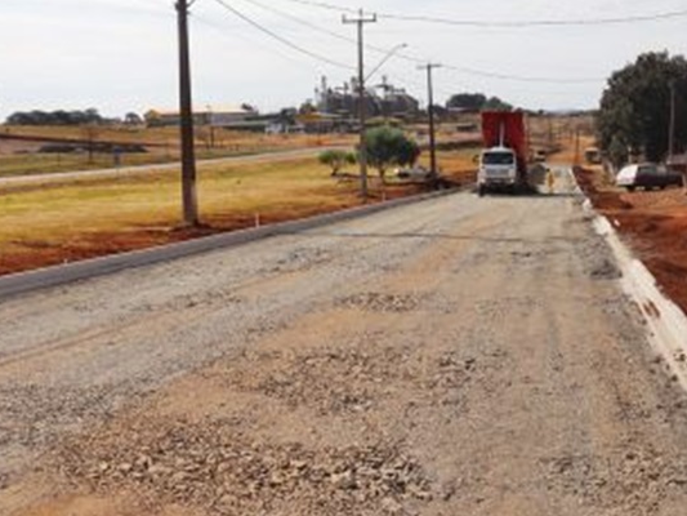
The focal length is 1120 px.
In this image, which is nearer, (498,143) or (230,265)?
(230,265)

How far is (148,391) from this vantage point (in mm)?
10592

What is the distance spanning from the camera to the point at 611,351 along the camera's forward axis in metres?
12.6

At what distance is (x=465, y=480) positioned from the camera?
25.1 feet

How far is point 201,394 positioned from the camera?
1046cm

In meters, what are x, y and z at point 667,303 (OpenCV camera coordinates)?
(4.50, 0.64, 15.37)

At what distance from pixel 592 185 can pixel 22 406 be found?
67.5 m

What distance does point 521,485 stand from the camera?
24.7 ft

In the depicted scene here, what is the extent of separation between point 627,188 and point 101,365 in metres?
54.3

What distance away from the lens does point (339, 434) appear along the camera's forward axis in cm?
894

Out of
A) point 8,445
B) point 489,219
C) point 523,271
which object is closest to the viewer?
point 8,445

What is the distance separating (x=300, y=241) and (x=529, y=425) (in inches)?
778

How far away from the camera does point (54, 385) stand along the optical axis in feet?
35.9

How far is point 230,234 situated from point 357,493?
858 inches

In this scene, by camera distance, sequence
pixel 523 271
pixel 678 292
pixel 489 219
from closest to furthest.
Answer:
pixel 678 292, pixel 523 271, pixel 489 219

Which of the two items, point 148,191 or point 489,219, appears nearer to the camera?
point 489,219

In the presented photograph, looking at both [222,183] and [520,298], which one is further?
[222,183]

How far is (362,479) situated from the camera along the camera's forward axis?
304 inches

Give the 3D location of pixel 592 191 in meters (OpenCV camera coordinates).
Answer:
(14.15, -3.78, 63.04)

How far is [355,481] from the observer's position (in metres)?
7.66

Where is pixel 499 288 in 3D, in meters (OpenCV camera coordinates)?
(2.59, 0.50, 18.45)

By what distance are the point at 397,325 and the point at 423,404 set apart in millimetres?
4609

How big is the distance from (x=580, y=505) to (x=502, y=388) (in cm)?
347
